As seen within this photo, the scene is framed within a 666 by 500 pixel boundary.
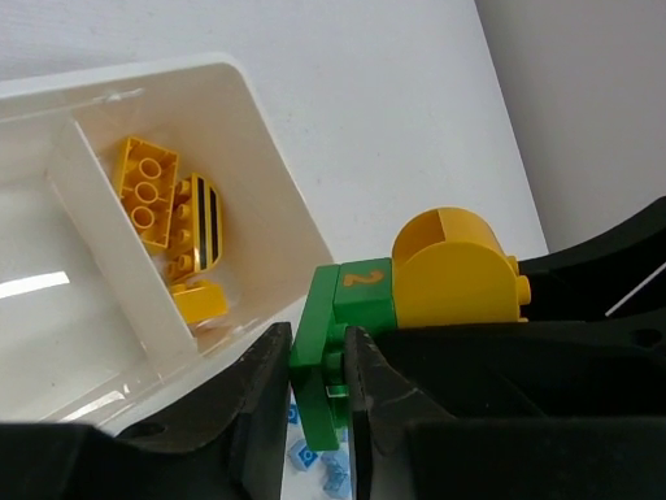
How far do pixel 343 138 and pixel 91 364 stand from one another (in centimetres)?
28.2

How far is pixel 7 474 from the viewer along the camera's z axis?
31 millimetres

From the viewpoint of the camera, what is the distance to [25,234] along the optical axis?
27.5 cm

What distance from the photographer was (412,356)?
16.1 cm

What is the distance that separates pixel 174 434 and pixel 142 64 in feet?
0.724

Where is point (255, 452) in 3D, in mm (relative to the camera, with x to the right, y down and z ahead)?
(-11, 29, 71)

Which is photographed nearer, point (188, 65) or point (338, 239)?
point (188, 65)

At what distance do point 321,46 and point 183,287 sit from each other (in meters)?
0.282

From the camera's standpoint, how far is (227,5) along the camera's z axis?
41.3 cm

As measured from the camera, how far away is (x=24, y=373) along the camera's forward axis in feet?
0.841

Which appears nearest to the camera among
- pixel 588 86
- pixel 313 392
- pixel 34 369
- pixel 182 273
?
pixel 313 392

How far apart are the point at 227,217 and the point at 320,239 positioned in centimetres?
7.2

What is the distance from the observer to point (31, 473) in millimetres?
31

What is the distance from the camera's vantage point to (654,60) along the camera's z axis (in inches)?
23.06

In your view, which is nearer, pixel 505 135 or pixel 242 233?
pixel 242 233

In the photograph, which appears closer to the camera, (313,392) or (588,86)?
(313,392)

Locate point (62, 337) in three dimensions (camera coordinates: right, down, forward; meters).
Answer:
(-0.145, 0.047, 0.273)

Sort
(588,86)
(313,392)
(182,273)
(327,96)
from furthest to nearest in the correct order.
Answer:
(588,86)
(327,96)
(182,273)
(313,392)

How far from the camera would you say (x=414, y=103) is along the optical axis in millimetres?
544

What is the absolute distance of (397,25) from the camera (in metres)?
0.560

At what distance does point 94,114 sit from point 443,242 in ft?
0.632

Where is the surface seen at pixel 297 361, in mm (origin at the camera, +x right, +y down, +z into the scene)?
(-9, 29, 132)
